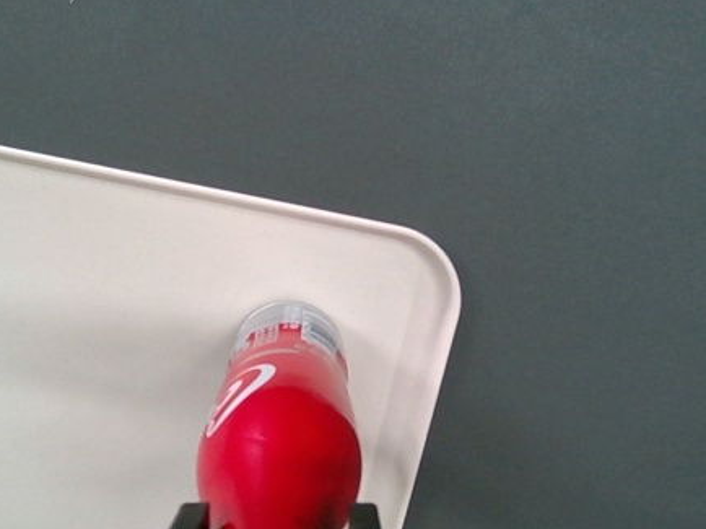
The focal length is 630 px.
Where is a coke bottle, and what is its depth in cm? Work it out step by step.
Pixel: (278, 450)
Edges: (207, 507), (350, 507)
Size in pixels = 350 - 207 = 143 px
True size: about 3.2 cm
Depth = focal length * true size / size in pixels = 630 * 3.2 / 143 = 14.1 cm
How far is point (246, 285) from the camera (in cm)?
28.6
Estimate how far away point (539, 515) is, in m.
0.31
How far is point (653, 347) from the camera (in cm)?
29.0
